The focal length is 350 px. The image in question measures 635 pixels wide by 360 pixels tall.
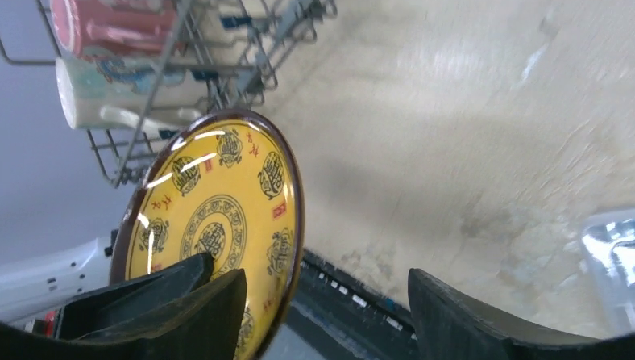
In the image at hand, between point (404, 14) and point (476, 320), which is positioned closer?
point (476, 320)

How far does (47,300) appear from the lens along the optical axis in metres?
0.424

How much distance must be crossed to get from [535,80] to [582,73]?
2.5 cm

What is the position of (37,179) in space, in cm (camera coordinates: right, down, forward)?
(-49.9, -0.1, 63.7)

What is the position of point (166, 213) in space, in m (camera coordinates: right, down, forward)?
(-0.095, 0.021, 0.223)

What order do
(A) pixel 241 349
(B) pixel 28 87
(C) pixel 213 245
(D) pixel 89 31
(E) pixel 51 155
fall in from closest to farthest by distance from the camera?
(A) pixel 241 349, (C) pixel 213 245, (D) pixel 89 31, (B) pixel 28 87, (E) pixel 51 155

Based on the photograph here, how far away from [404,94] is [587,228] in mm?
164

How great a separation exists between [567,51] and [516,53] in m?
0.030

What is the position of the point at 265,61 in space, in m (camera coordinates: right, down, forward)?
(-0.042, -0.096, 0.287)

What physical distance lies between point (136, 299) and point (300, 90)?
0.861ft

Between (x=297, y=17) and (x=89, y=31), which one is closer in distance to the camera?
(x=297, y=17)

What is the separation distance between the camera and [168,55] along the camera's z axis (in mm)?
231

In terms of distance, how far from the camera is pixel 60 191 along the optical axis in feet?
2.193

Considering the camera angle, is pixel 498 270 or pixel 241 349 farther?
pixel 498 270

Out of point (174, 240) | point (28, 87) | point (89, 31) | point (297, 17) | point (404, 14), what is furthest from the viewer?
point (28, 87)

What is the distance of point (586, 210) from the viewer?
0.217 meters

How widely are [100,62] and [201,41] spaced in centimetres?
12.6

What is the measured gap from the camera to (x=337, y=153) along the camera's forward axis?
0.361 meters

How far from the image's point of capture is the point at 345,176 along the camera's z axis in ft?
1.183

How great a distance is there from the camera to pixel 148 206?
0.227m

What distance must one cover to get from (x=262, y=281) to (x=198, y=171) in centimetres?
8.8

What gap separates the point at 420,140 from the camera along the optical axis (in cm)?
29.2

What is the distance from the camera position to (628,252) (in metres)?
0.204
